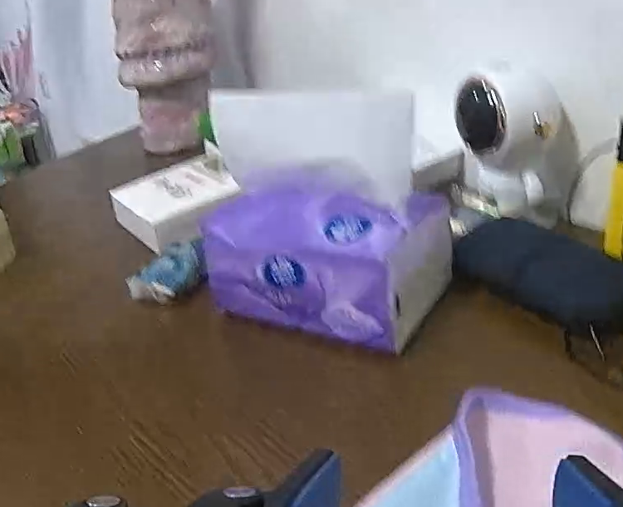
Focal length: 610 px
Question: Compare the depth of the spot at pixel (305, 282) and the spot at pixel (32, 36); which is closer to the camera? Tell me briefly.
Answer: The spot at pixel (305, 282) is closest.

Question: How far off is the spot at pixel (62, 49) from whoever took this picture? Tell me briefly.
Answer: Roughly 1.334m.

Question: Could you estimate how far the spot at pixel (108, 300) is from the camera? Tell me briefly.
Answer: 0.442m or so.

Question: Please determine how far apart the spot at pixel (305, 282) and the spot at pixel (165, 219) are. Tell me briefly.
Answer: Approximately 0.194m.

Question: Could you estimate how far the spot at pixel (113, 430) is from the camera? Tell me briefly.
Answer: About 0.318m.

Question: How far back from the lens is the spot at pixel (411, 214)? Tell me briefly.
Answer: It's about 0.328m away.

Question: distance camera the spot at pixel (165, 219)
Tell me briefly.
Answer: The depth is 0.482m.

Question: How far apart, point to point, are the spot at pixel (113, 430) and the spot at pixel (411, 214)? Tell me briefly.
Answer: 0.199m or so.

